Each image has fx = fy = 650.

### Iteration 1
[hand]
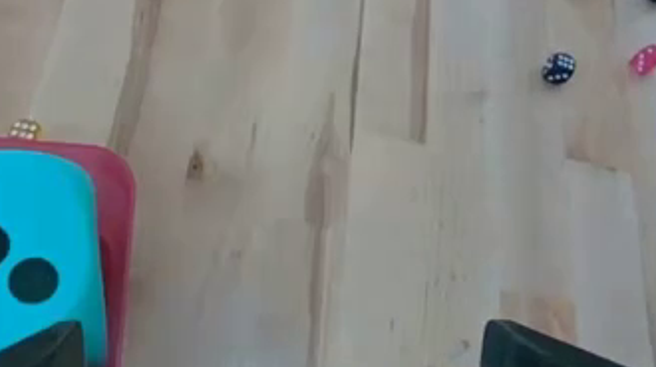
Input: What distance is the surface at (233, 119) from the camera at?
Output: 0.356 m
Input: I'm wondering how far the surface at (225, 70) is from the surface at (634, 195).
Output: 0.254 m

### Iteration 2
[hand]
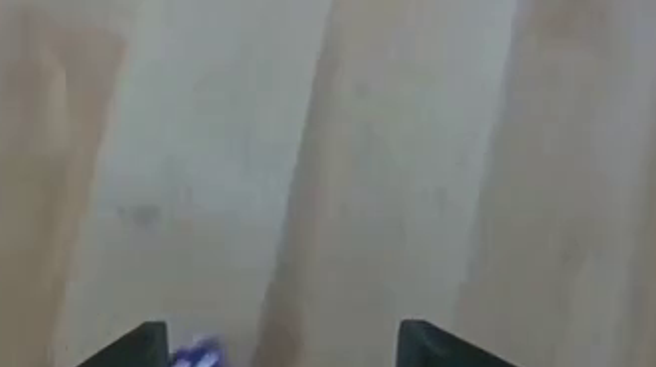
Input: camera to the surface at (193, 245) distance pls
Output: 0.139 m
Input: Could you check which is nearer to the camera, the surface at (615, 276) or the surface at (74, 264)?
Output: the surface at (74, 264)

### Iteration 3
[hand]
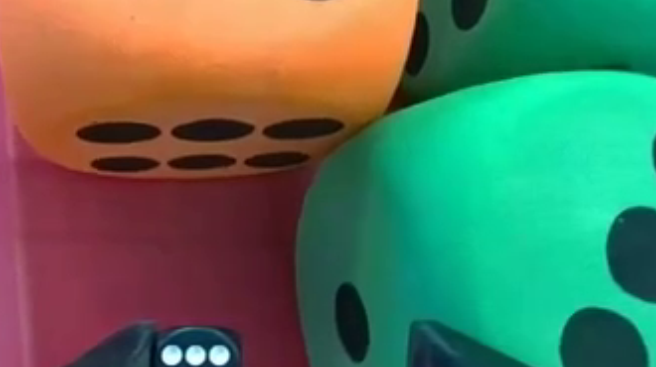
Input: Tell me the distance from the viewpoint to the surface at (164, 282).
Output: 0.177 m
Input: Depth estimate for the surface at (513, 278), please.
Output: 0.111 m

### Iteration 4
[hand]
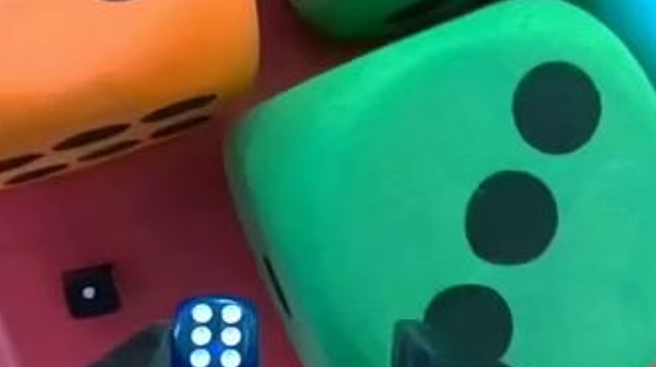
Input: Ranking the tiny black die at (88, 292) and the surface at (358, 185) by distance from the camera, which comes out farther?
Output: the tiny black die at (88, 292)
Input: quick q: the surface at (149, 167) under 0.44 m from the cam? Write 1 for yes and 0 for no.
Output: 1
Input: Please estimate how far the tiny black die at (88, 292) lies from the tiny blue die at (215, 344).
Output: 0.085 m
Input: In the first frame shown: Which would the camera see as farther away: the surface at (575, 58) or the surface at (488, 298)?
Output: the surface at (575, 58)
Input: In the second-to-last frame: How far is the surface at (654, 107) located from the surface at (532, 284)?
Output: 0.044 m
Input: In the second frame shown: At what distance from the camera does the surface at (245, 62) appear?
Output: 0.146 m
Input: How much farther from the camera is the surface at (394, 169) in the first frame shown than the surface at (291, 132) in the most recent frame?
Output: 0.253 m
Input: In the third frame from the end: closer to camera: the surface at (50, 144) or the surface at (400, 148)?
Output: the surface at (50, 144)
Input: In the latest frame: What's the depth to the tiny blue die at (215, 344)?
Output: 0.107 m
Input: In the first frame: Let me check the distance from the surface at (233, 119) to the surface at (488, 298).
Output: 0.167 m
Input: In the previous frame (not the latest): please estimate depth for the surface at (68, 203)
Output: 0.173 m
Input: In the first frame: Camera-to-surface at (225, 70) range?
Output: 0.369 m
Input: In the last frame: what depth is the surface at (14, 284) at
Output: 0.175 m
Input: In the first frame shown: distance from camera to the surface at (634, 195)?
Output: 0.413 m
